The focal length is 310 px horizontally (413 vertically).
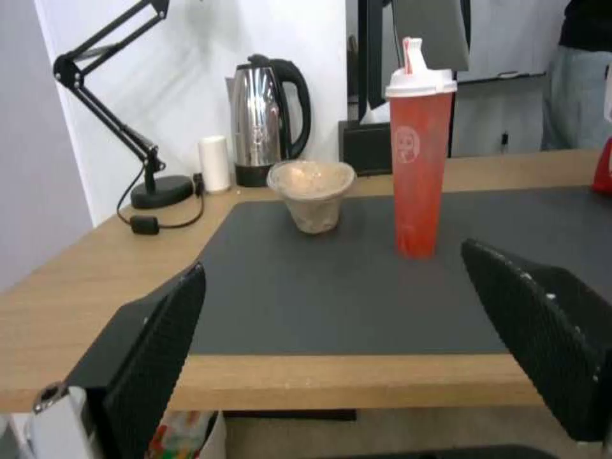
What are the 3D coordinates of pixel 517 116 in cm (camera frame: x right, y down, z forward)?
(198.4, -82.3, 290.9)

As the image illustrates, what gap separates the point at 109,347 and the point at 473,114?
3511mm

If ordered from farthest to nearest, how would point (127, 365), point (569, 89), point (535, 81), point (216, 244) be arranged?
1. point (535, 81)
2. point (569, 89)
3. point (216, 244)
4. point (127, 365)

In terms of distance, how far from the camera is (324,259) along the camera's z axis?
1.516ft

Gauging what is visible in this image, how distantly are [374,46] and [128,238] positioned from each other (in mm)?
775

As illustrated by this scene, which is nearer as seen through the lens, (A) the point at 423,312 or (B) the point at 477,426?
(A) the point at 423,312

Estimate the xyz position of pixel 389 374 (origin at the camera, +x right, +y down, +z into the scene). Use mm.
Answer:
(75, 94, 279)

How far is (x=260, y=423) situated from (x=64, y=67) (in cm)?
108.8

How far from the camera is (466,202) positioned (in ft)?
2.00

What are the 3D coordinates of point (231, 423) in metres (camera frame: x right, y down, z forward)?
(-0.302, 0.580, 1.268)

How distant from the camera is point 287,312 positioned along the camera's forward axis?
366mm

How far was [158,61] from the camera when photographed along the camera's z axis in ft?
2.88

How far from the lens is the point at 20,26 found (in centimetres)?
82.7

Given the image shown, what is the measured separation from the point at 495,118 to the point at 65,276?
136.04 inches

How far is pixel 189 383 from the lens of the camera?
288mm

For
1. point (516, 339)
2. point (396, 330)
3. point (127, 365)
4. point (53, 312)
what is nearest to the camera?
point (127, 365)

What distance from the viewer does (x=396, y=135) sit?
411mm

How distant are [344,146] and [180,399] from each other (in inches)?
23.66

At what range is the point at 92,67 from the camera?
26.53 inches

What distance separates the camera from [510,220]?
20.52 inches

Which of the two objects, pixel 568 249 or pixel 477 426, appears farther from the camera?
pixel 477 426

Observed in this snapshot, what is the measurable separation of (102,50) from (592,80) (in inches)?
57.00

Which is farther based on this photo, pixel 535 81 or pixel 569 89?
pixel 535 81
